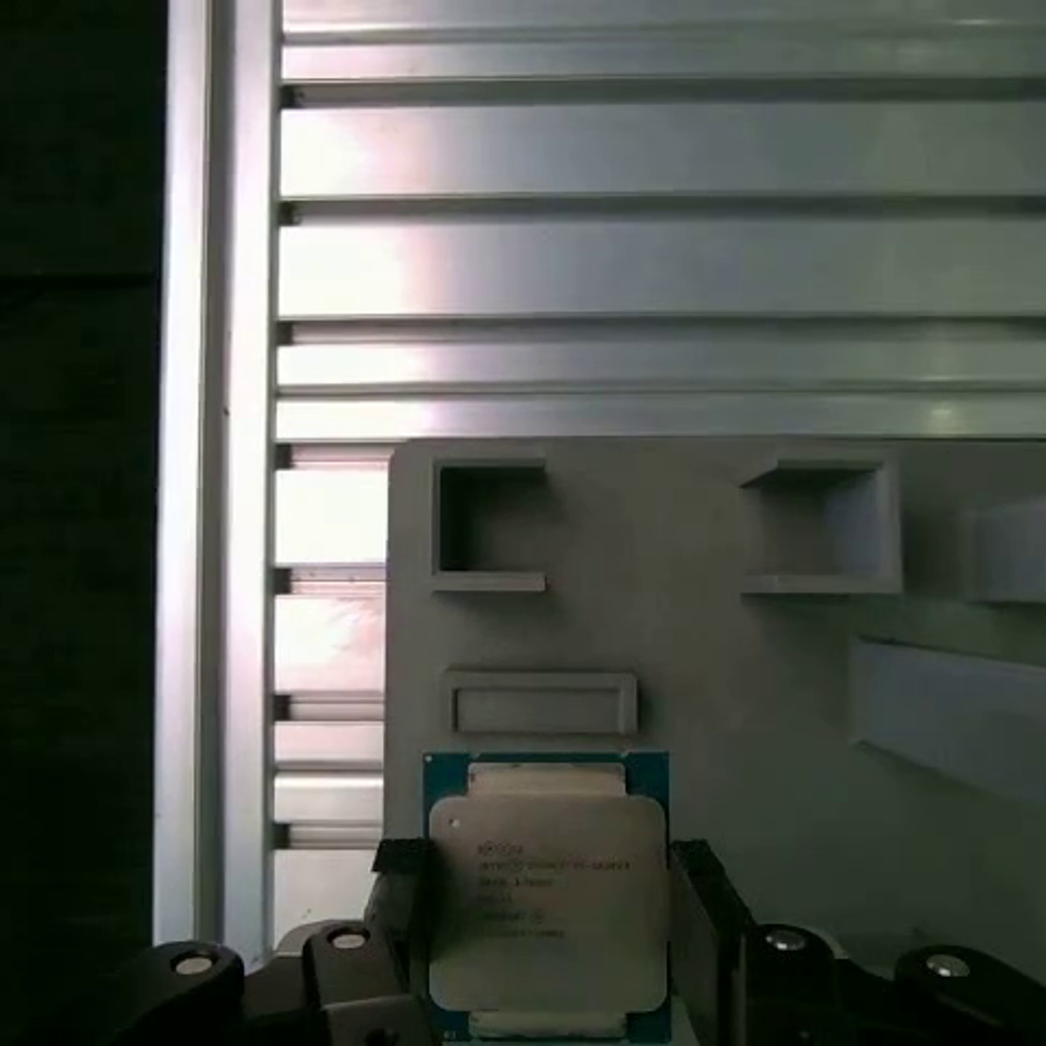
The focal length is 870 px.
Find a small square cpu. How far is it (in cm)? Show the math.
Pixel: (550, 938)
Opposite edges: (438, 899), (664, 896)
Apparent size = sqrt((664 - 438)^2 + (899 - 896)^2) = 226 px
Actual size ≈ 4.0 cm
Depth = focal length * actual size / apparent size = 870 * 4.0 / 226 = 15.4 cm
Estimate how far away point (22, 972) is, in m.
1.078
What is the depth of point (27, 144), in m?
1.145
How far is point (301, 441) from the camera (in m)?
0.278
